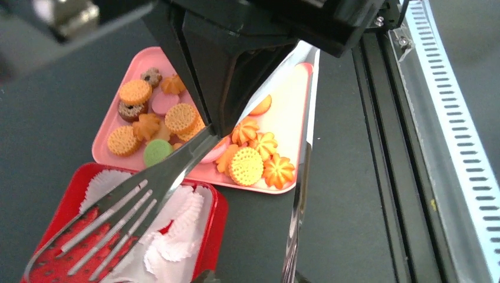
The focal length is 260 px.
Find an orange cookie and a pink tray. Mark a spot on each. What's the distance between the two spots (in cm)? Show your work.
Orange cookie: pixel (136, 91), depth ≈ 38.6 cm
Pink tray: pixel (280, 121), depth ≈ 36.1 cm
Gap across the image ≈ 21.9 cm
Depth gap = 38.6 - 36.1 = 2.5 cm
Straight-line distance = √(gap across the image² + depth gap²) = √(21.9² + 2.5²) = 22.0 cm
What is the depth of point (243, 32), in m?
0.074
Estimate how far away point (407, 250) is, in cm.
28.1
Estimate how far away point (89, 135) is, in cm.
39.7
